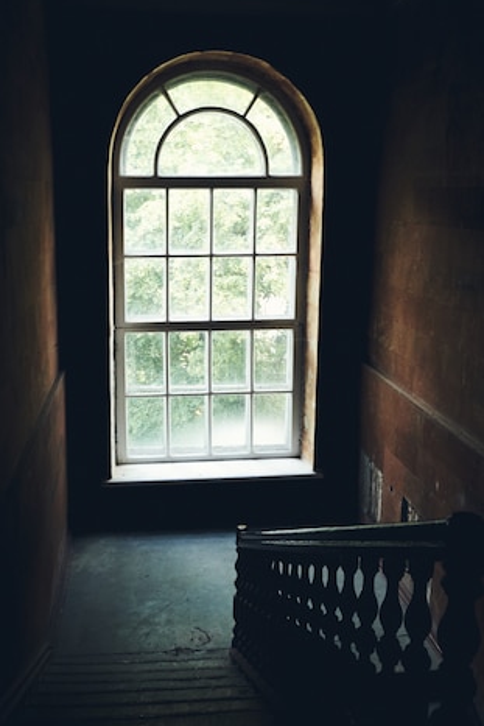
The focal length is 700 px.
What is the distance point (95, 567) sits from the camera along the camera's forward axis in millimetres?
4793

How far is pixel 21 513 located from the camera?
3.02 m

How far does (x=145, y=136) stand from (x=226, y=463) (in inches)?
99.1

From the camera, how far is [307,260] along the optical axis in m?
5.24

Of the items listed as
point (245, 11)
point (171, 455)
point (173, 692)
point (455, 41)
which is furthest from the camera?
point (171, 455)

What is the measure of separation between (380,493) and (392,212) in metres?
1.89

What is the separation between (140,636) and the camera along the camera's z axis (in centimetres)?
411

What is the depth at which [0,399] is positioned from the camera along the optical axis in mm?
2685

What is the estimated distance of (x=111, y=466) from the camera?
5145 millimetres

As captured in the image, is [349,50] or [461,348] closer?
[461,348]

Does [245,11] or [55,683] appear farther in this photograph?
[245,11]

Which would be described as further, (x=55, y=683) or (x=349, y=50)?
(x=349, y=50)

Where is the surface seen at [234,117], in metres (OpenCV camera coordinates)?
(-0.06, -1.78, 4.95)

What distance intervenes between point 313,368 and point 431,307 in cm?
142

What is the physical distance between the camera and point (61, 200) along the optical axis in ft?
15.4

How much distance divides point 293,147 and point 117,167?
4.28 ft

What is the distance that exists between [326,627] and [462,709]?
2.64ft

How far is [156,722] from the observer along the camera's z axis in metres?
2.59

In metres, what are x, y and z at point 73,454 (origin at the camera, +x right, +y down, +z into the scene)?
(-1.22, 0.66, 5.05)

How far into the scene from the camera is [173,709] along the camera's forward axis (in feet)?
9.06

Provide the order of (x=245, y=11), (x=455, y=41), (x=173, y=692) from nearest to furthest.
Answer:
(x=173, y=692) → (x=455, y=41) → (x=245, y=11)

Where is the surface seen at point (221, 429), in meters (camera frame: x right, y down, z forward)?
(-0.16, 0.51, 5.43)

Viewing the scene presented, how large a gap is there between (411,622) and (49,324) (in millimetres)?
3165
